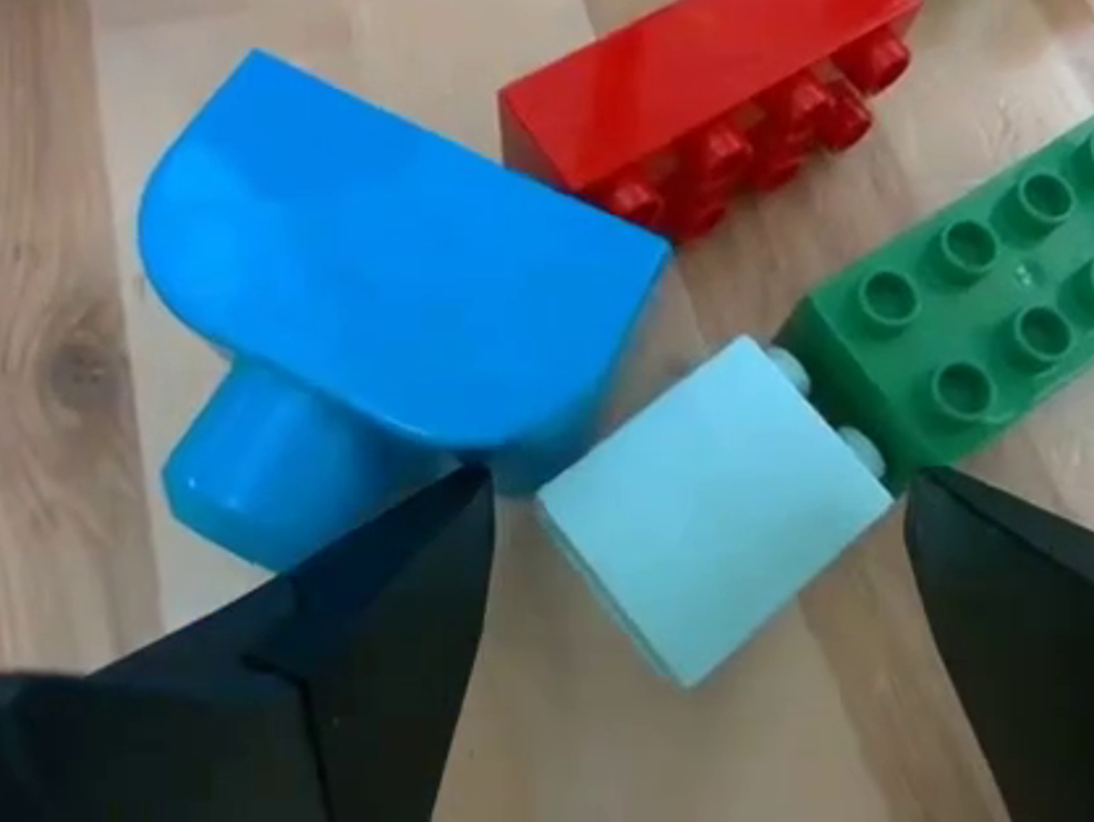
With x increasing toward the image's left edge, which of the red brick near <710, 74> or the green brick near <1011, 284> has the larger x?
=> The red brick
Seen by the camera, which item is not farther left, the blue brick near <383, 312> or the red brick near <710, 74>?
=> The red brick
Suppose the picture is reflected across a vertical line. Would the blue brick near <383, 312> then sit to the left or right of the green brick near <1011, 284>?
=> Right
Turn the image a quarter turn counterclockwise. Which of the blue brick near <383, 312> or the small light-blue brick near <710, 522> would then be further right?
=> The small light-blue brick
